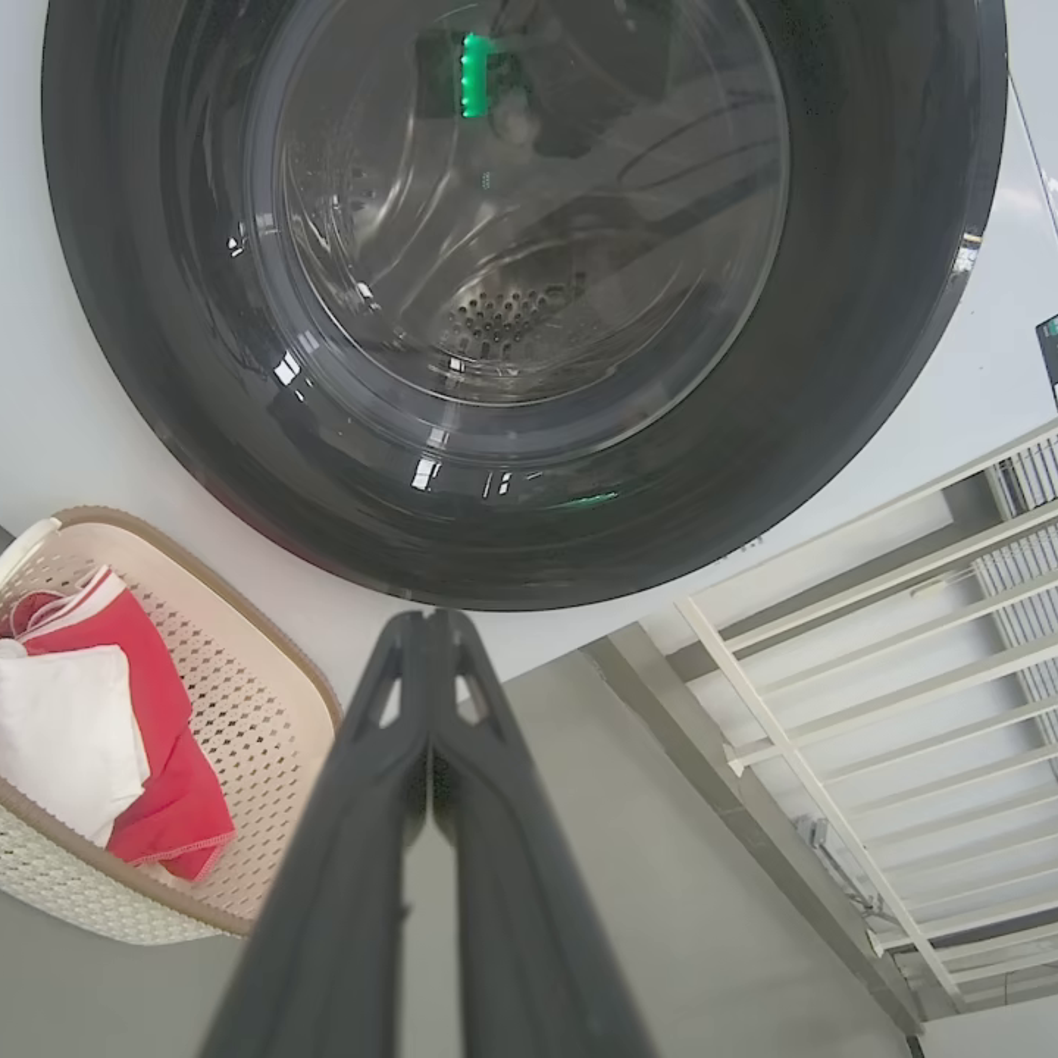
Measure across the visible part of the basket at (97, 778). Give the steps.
Actual span ~ 25.7 cm
Endpoints: (21, 900), (221, 583)
Span in pixels = sqrt((221 - 21)**2 + (900 - 583)**2) = 375 px
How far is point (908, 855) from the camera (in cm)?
232.4
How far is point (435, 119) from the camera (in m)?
0.42
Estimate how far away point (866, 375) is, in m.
0.40
